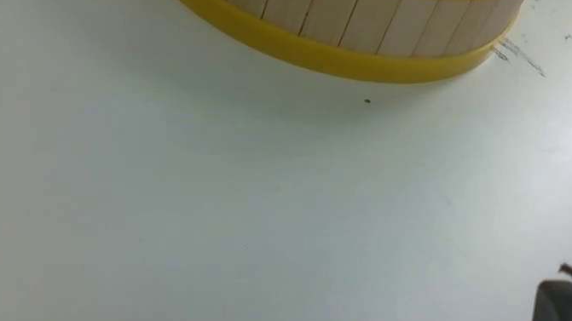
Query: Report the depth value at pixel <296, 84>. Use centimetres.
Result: The camera is 34.7 centimetres from pixel <296, 84>.
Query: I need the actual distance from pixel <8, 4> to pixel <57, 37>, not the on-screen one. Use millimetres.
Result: I'd say 26 millimetres.
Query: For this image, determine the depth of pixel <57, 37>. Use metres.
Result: Pixel <57, 37> sits about 0.324 metres away.
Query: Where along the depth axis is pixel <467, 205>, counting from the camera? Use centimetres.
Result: I'd estimate 32.7 centimetres.
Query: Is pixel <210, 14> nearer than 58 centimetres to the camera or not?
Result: Yes
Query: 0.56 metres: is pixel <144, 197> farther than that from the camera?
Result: No
